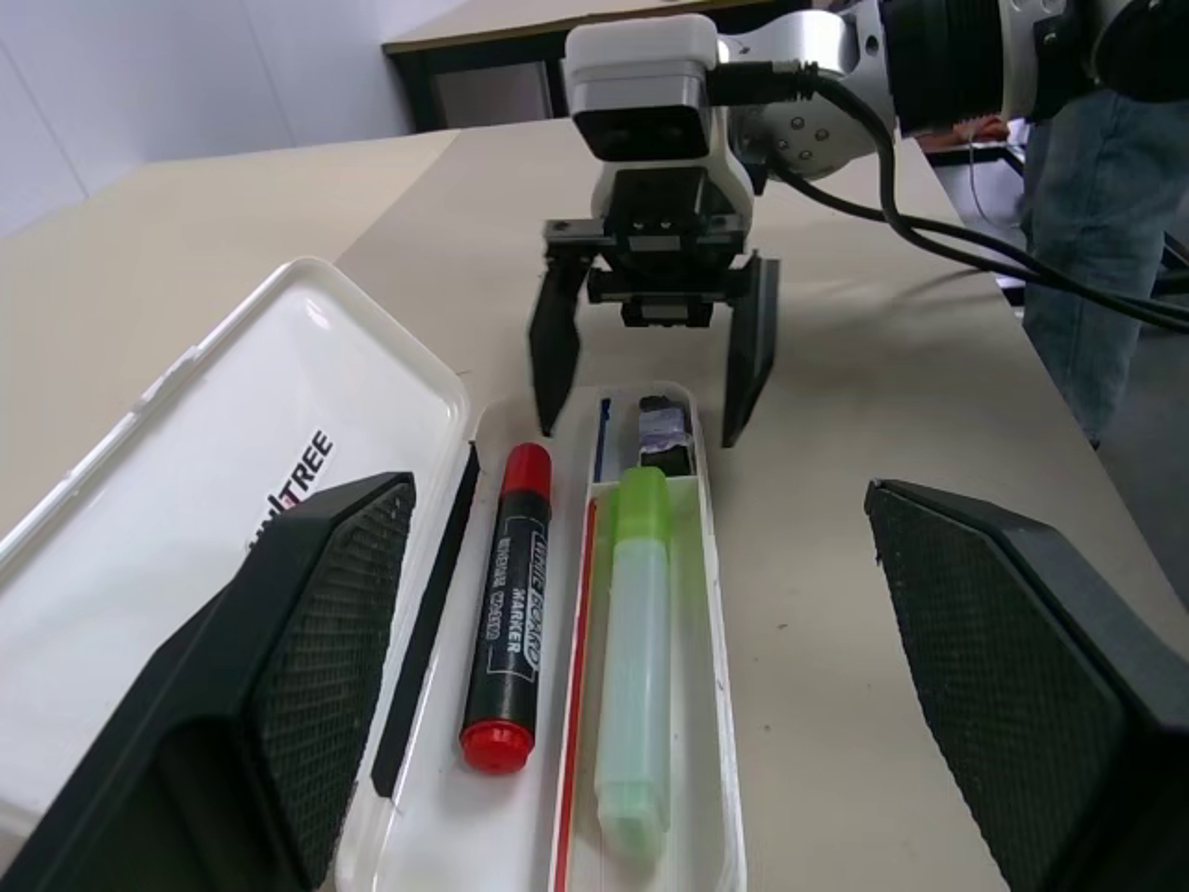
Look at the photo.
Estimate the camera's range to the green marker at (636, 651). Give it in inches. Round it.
It's 8 in away.
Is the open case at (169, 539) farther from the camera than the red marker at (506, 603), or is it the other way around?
The red marker, I'd say.
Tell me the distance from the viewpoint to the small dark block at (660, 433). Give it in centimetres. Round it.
Looks like 27 cm.
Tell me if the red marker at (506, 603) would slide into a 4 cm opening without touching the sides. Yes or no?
Yes.
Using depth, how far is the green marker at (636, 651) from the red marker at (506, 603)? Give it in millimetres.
Close to 42 mm.
